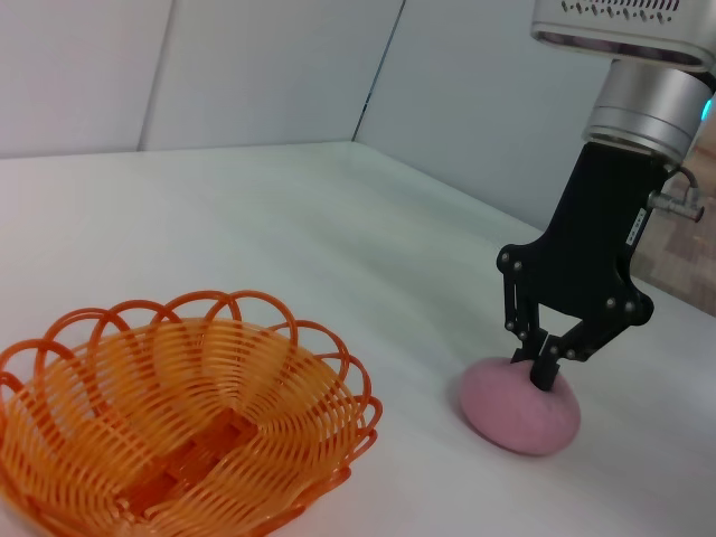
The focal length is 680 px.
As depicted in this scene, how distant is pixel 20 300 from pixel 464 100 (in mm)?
633

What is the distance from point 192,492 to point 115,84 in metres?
0.378

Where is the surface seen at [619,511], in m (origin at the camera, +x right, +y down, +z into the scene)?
(0.144, 0.129, 0.368)

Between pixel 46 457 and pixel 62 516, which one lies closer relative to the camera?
pixel 62 516

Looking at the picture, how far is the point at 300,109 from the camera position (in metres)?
0.772

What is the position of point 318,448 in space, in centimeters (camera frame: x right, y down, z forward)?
(-1.4, 7.8, 30.1)

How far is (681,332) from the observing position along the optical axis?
2.207 ft

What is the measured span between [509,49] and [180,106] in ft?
1.360

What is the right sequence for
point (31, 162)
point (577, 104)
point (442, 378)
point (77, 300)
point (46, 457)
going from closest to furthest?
1. point (46, 457)
2. point (77, 300)
3. point (442, 378)
4. point (31, 162)
5. point (577, 104)

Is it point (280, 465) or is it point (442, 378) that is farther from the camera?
point (442, 378)

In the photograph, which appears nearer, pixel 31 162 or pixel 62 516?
pixel 62 516

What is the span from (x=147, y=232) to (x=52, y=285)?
0.338 ft

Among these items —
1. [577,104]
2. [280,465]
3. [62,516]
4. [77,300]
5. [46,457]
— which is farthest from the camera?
[577,104]

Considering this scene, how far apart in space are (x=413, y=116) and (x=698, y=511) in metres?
0.606

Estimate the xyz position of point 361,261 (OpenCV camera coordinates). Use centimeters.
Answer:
(0.9, -0.8, 55.2)

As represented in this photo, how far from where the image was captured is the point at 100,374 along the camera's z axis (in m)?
0.279

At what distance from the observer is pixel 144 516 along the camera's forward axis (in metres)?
0.250

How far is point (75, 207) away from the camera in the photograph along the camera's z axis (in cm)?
46.0

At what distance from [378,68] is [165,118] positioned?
1.199 feet

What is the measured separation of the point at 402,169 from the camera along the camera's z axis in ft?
2.873

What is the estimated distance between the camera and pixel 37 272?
0.376 m

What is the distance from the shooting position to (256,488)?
0.274 metres

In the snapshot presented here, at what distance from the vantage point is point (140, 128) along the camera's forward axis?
0.583 meters
